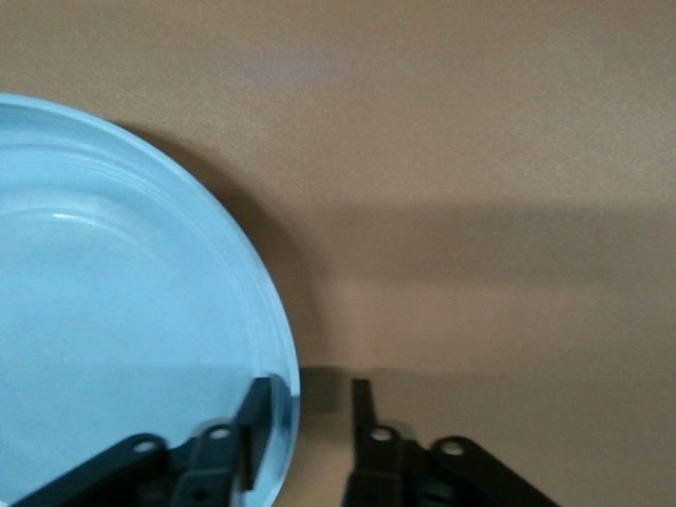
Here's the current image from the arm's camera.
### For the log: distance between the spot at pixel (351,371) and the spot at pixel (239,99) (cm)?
11.3

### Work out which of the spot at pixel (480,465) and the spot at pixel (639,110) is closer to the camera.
spot at pixel (480,465)

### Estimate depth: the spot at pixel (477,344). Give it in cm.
16.4

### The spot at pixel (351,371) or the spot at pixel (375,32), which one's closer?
spot at pixel (375,32)

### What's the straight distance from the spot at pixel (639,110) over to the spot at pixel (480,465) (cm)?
13.5

